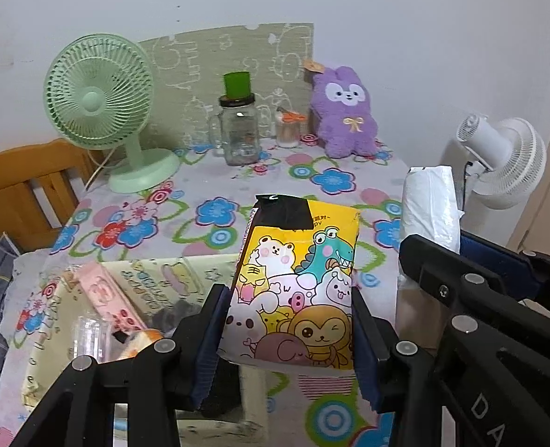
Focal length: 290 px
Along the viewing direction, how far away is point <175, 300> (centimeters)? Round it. 27 centimeters from the camera.
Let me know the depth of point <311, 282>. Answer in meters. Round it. Point <311, 282> sits about 0.11 meters away.
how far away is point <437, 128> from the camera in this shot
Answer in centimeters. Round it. About 74 centimeters from the camera.
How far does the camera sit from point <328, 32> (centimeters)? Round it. Maybe 56 centimeters.
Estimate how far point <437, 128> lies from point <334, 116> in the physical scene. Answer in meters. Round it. Straight line: 0.41 meters.
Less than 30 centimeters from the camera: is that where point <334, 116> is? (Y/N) N
